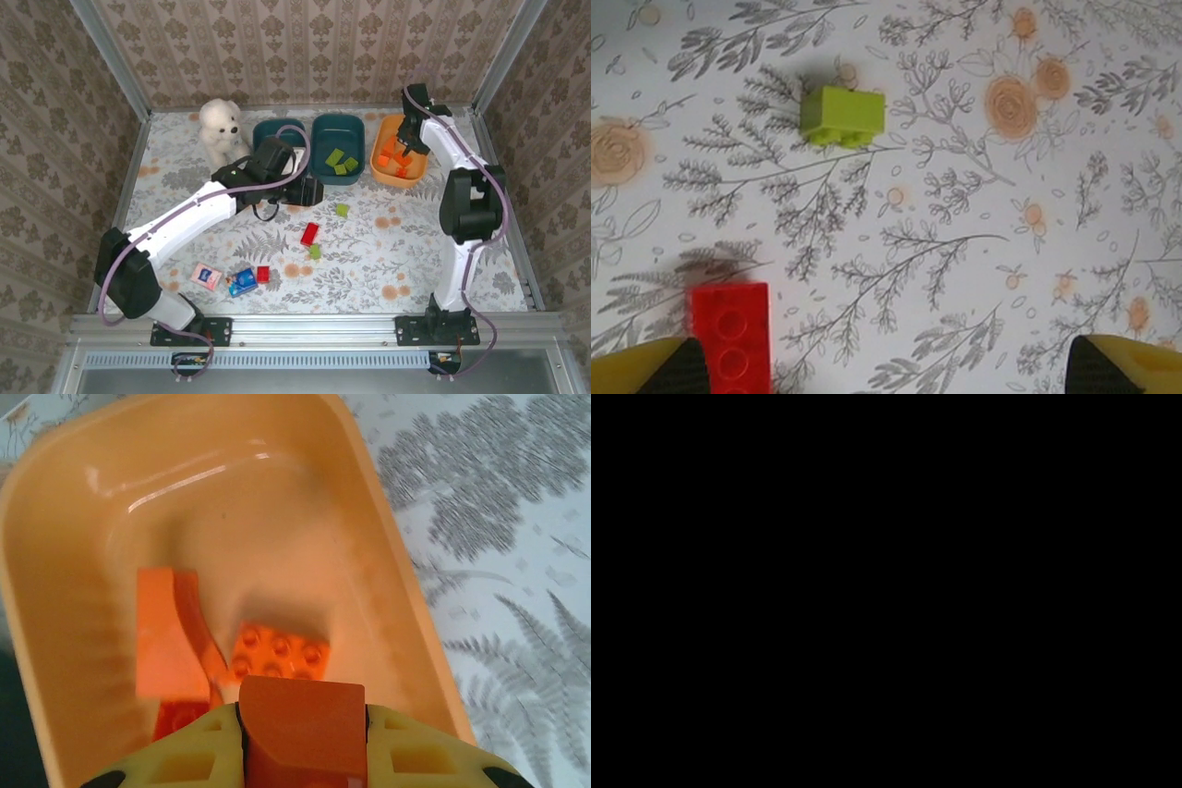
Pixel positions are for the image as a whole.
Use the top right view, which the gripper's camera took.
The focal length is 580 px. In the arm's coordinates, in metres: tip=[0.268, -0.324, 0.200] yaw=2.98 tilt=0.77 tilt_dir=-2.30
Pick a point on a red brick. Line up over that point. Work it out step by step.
Red brick: pixel (731, 359)
Spot straight below the gripper: (701, 301)
Gap right in the image ≈ 0.013 m
Gap up in the image ≈ -0.023 m
Image right, in the arm's axes = (cos(yaw), sin(yaw)) = (cos(2.98), sin(2.98)) = (-0.987, 0.161)
Image up, in the arm's axes = (-sin(yaw), cos(yaw)) = (-0.161, -0.987)
Move = gap right × image right + gap up × image up = 0.013 × (-0.987, 0.161) + (-0.023) × (-0.161, -0.987) = (-0.009, 0.025) m
Goal = tip + move = (0.268, -0.324) + (-0.009, 0.025) = (0.259, -0.299) m
Distance to move = √((-0.009)² + 0.025²) = 0.027 m
Lined up before moving (within 0.02 m)? 0.027 ≥ 0.02, so no
